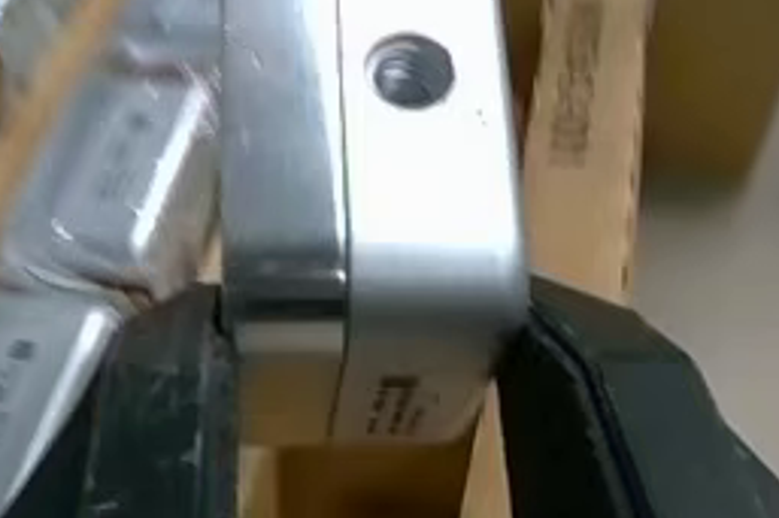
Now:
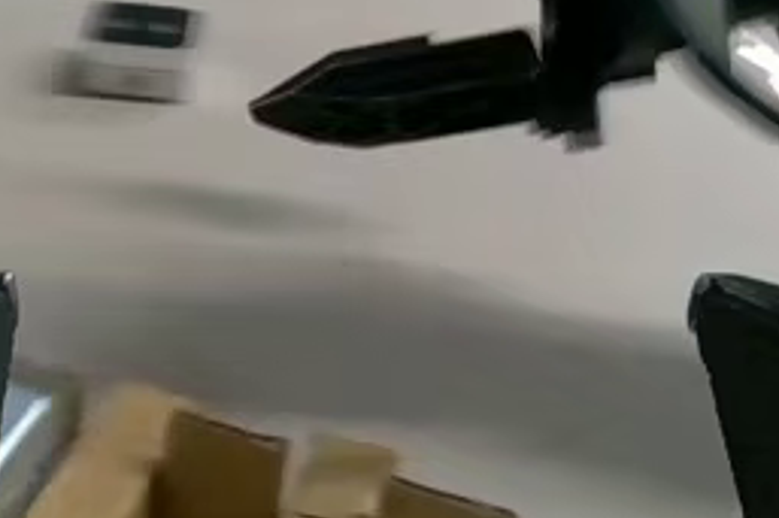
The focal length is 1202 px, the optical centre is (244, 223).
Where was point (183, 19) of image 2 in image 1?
out of view
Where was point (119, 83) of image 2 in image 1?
out of view
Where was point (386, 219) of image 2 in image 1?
out of view
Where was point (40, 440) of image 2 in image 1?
out of view
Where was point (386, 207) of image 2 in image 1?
out of view
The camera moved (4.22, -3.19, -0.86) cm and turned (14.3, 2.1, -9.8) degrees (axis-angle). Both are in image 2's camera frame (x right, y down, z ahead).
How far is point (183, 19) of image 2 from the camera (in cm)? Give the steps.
Same point in image 1: out of view, so can't triangulate
Depth by eye ≈ 45.9 cm
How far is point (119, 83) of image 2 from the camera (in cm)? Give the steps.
Same point in image 1: out of view, so can't triangulate
Depth by eye ≈ 44.7 cm
